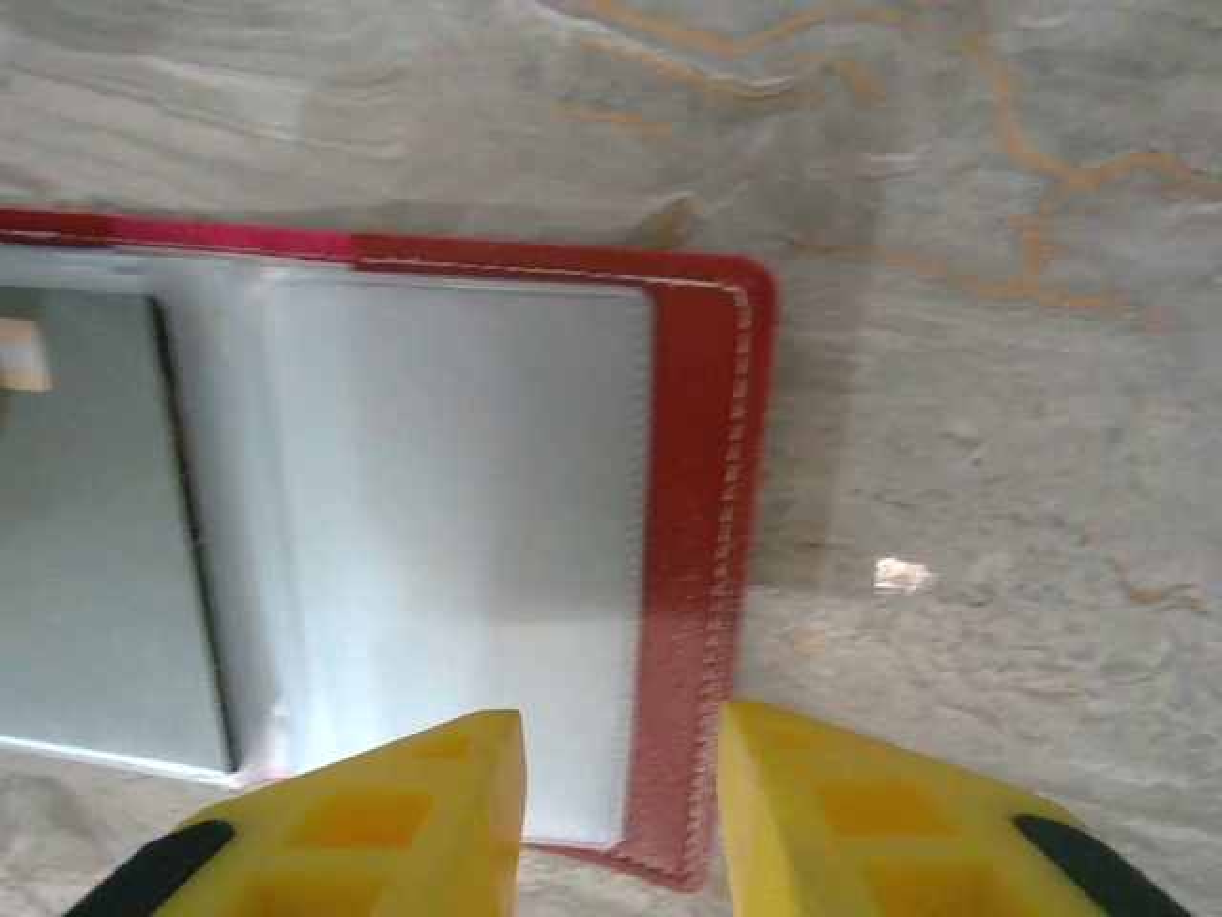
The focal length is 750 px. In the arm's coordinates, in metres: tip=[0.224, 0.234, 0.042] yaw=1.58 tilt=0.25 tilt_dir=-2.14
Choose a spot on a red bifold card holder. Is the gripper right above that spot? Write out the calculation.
Red bifold card holder: pixel (346, 491)
Going straight down, the gripper lands at: (652, 641)
Gap right in the image ≈ -0.046 m
Gap up in the image ≈ 0.023 m
Image right, in the arm's axes = (cos(yaw), sin(yaw)) = (cos(1.58), sin(1.58)) = (-0.009, 1.000)
Image up, in the arm's axes = (-sin(yaw), cos(yaw)) = (-1.000, -0.009)
Move = gap right · image right + gap up · image up = -0.046 · (-0.009, 1.000) + 0.023 · (-1.000, -0.009) = (-0.023, -0.046) m
Goal = tip + move = (0.224, 0.234) + (-0.023, -0.046) = (0.201, 0.188) m
Distance to move = √((-0.023)² + (-0.046)²) = 0.051 m
Lined up (within 0.02 m)? 0.051 ≥ 0.02, so no
